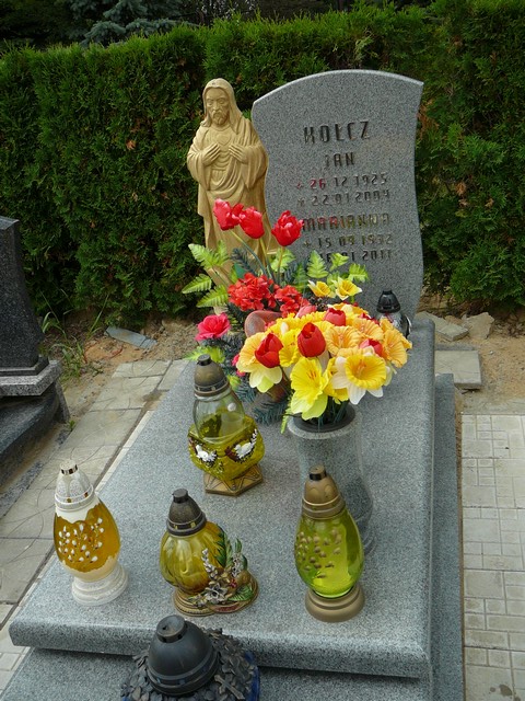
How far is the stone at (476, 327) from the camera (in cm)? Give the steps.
Opposite edges: (462, 322), (494, 322)
Real size ≈ 13.3 cm
Size in pixels = 494 - 462 = 32 px
Focal length ≈ 710 px
Distance = focal length × real size / size in pixels = 710 × 13.3 / 32 = 295.1 cm
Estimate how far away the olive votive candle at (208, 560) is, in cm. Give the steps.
Opposite edges: (176, 489), (227, 613)
Real size ≈ 26.4 cm
Size in pixels = √((227 - 176)² + (613 - 489)²) = 134 px
Distance = focal length × real size / size in pixels = 710 × 26.4 / 134 = 139.9 cm
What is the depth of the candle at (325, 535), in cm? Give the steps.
Opposite edges: (325, 469), (325, 622)
Real size ≈ 28.7 cm
Size in pixels = 622 - 469 = 153 px
Distance = focal length × real size / size in pixels = 710 × 28.7 / 153 = 133.2 cm
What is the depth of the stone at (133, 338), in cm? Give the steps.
Opposite edges: (106, 330), (154, 346)
Real size ≈ 24.9 cm
Size in pixels = √((154 - 106)² + (346 - 330)²) = 51 px
Distance = focal length × real size / size in pixels = 710 × 24.9 / 51 = 346.6 cm
